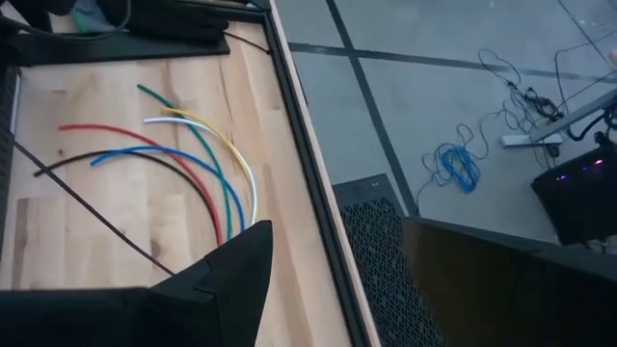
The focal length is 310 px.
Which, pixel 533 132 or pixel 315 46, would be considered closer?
pixel 315 46

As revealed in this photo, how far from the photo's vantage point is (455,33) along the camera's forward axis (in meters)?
2.70

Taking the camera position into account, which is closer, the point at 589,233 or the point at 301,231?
the point at 301,231

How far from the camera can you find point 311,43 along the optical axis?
1988 mm

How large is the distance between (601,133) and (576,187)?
0.39 metres

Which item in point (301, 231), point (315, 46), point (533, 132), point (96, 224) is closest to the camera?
point (96, 224)

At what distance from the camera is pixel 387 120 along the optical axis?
6.264 feet

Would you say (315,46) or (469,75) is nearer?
(315,46)

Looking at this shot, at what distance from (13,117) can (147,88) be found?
0.533ft

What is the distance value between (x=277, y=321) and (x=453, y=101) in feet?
7.37

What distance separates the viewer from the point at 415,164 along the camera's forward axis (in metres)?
1.83

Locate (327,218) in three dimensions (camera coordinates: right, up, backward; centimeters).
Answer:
(2.7, -6.7, -47.2)

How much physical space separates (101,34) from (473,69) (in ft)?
8.97

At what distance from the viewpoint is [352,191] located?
2.804 feet

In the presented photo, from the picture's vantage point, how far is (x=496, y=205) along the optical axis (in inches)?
75.31

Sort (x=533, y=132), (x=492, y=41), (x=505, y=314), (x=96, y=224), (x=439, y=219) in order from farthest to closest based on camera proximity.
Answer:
(x=492, y=41), (x=533, y=132), (x=439, y=219), (x=96, y=224), (x=505, y=314)

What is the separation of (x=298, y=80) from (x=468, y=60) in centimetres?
251.3

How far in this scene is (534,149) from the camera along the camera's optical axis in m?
2.33

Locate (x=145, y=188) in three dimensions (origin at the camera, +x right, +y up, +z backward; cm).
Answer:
(-21.8, -1.9, -41.0)

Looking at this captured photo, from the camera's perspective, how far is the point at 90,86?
1.450 ft

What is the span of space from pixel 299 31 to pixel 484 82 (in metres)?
1.58

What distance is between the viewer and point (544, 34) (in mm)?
3326

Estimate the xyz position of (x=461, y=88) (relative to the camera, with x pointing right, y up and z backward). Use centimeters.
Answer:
(115.2, 65.5, -235.3)
